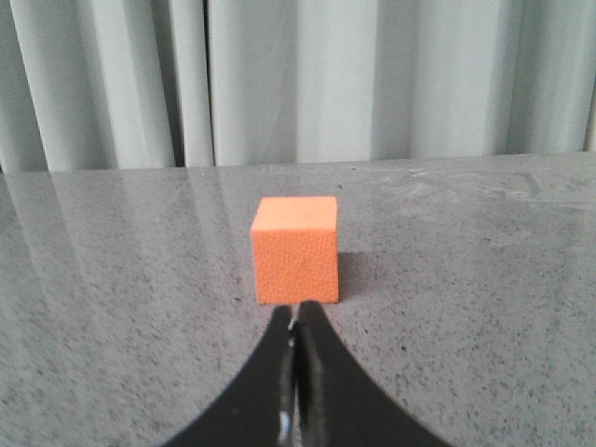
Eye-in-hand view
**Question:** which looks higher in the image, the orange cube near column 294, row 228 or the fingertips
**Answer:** The orange cube near column 294, row 228

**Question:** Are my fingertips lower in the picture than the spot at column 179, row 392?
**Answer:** Nope

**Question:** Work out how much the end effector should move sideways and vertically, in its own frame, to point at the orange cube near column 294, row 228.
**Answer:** Left: 0.5 cm, down: 4.8 cm

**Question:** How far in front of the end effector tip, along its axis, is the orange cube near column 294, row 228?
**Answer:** 19.0 cm

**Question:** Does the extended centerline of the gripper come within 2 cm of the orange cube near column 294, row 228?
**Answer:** Nope

